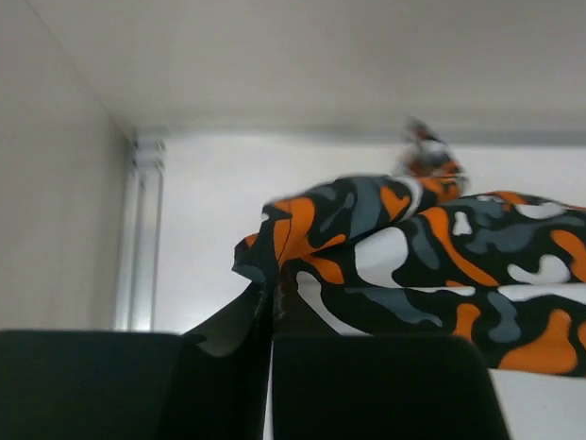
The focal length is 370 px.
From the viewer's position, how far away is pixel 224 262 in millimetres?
511

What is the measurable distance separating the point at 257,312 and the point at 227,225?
0.44m

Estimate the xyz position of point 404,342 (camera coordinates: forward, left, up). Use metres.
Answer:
(0.034, -0.010, -0.011)

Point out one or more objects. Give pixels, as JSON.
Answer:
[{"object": "shorts", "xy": [431, 255]}]

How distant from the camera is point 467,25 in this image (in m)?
0.37

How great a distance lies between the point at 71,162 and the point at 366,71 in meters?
0.34

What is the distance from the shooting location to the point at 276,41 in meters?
0.38

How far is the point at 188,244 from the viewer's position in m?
0.52

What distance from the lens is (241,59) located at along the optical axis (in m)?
0.40

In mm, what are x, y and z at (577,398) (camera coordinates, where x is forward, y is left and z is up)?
(484, -375, -236)

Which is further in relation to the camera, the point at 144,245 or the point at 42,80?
the point at 144,245

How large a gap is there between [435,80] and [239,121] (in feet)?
0.86

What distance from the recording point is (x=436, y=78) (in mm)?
450

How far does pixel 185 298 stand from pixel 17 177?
0.833 feet

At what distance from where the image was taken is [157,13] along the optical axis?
33.8cm

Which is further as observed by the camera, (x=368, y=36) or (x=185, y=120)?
(x=185, y=120)

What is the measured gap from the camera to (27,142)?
1.016 feet
